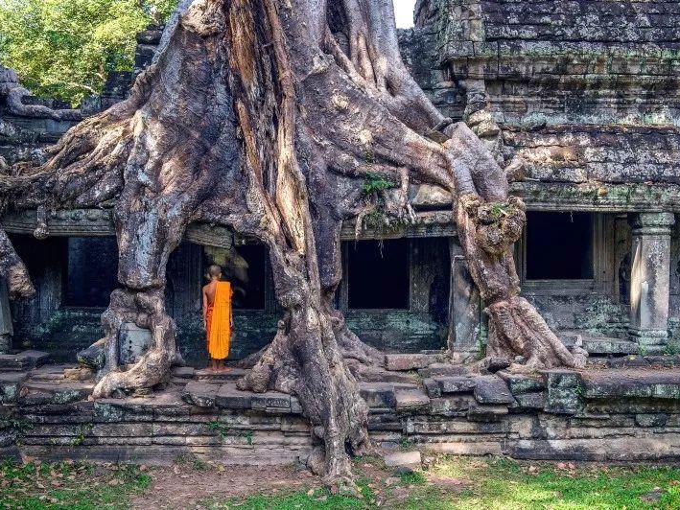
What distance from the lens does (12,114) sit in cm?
995

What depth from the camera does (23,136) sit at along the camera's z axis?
9180mm

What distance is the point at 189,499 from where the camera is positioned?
19.7 ft

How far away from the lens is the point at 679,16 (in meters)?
9.95

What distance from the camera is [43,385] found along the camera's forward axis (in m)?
7.31

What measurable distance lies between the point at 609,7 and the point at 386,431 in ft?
22.6

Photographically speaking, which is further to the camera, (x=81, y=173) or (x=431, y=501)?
(x=81, y=173)

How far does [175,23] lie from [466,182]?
3745 millimetres

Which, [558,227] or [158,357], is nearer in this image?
[158,357]

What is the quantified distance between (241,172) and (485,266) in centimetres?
291

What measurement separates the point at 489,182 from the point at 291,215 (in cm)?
223

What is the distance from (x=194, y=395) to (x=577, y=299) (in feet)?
17.7

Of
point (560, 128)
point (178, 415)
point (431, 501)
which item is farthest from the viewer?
point (560, 128)

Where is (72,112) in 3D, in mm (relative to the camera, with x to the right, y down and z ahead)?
(-3682, -1960, 9917)

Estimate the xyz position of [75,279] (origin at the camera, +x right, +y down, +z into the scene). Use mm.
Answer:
(-3792, 350, 10325)

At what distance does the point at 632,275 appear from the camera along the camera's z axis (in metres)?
8.63

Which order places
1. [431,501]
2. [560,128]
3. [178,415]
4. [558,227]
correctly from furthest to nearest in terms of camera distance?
[558,227], [560,128], [178,415], [431,501]

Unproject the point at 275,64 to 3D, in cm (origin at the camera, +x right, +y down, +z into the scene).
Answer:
(-68, -201, 758)

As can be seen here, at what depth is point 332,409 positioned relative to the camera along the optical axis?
6564 millimetres

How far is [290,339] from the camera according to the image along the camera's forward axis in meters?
7.20

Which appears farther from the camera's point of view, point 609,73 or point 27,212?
point 609,73

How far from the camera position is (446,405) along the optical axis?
6993mm

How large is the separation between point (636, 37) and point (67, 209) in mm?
7674
